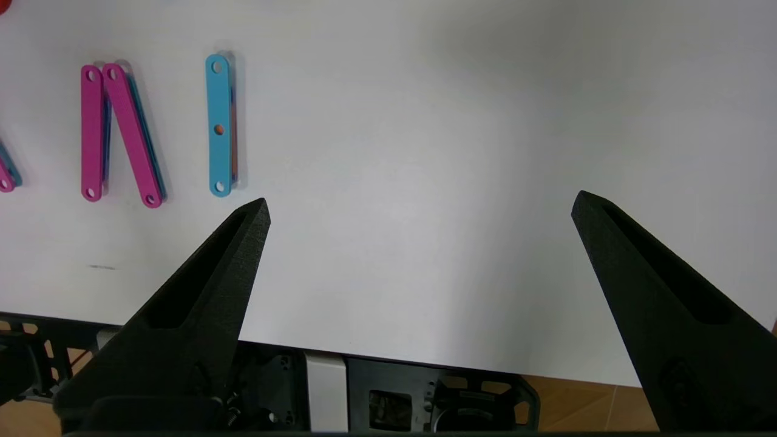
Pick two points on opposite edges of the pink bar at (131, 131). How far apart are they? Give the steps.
Physical span ~ 12.8 cm
Opposite edges: (110, 64), (155, 207)
Span in pixels = sqrt((155 - 110)**2 + (207 - 64)**2) = 150 px
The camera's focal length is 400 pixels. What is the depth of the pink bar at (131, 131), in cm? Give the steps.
Depth = focal length * physical span / span in pixels = 400 * 12.8 / 150 = 34.1 cm
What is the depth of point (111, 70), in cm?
33.9
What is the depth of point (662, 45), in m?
0.268
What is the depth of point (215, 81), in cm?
32.1
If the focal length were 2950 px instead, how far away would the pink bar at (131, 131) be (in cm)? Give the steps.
Depth = focal length * physical span / span in pixels = 2950 * 12.8 / 150 = 251.7 cm
